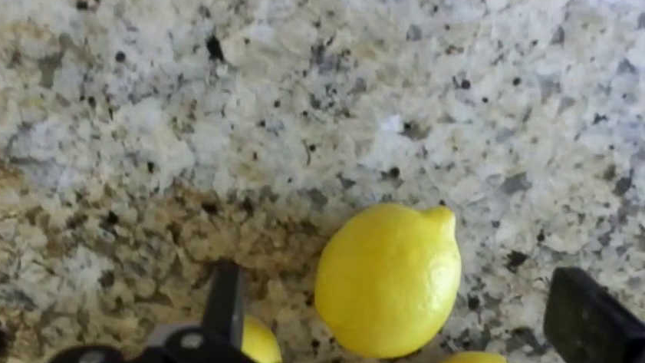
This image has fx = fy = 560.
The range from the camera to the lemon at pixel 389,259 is 221 mm.
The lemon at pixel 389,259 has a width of 57 mm.
